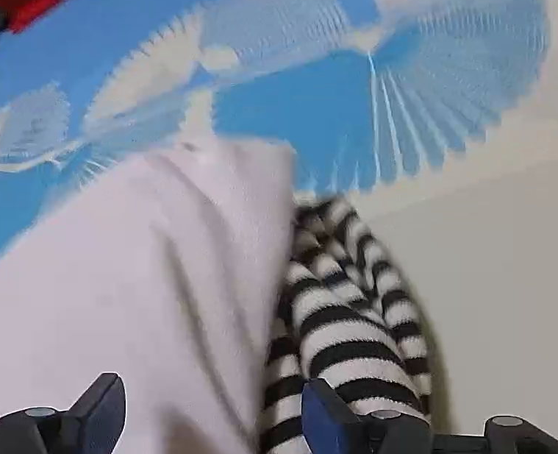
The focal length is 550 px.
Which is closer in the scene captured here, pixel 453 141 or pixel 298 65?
pixel 453 141

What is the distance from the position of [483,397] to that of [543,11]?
10.86 inches

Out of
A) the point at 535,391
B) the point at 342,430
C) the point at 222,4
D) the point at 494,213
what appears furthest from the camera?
the point at 222,4

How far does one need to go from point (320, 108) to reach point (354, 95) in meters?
0.03

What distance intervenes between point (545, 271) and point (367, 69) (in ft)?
0.68

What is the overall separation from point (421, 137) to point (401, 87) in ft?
0.17

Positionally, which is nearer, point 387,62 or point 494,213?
point 494,213

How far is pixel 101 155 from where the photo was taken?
479mm

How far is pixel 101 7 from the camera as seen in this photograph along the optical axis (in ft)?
2.36

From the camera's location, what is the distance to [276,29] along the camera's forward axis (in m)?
0.47

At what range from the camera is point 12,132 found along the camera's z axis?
60.8 centimetres

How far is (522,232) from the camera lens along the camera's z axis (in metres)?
0.26

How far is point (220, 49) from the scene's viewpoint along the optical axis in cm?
49.3

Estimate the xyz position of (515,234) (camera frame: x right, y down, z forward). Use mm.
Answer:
(119, 2, 258)

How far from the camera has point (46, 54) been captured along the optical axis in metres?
0.71

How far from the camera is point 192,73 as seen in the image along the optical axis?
1.610 ft

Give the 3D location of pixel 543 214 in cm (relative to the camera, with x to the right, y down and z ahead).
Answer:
(13.6, -0.8, 25.8)

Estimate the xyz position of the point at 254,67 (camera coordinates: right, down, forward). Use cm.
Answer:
(-1.9, -13.5, 44.9)

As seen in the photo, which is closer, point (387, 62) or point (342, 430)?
point (342, 430)

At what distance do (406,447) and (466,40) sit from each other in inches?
13.30

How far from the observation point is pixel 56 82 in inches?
25.02

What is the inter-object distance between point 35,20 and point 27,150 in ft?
1.38

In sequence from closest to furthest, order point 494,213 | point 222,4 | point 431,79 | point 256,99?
1. point 494,213
2. point 431,79
3. point 256,99
4. point 222,4
